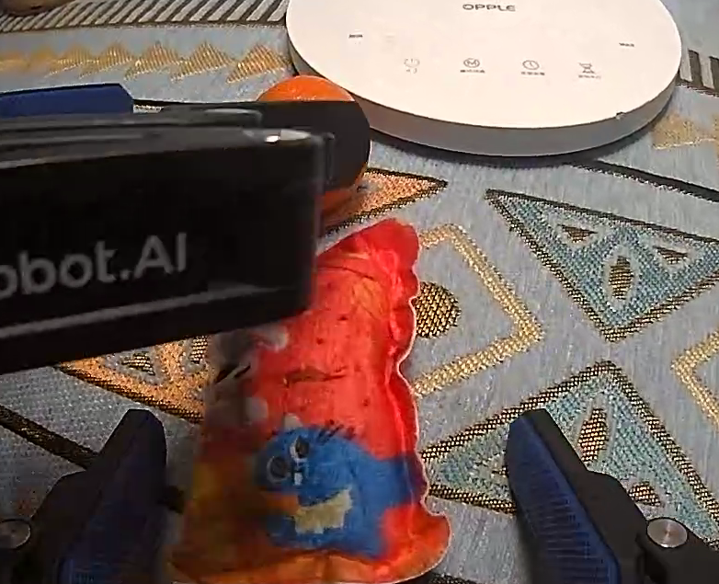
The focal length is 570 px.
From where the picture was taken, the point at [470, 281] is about fifteen centimetres away.
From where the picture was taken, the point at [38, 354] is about five centimetres away.
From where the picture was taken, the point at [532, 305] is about fourteen centimetres away.
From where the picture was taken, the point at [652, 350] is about thirteen centimetres away.
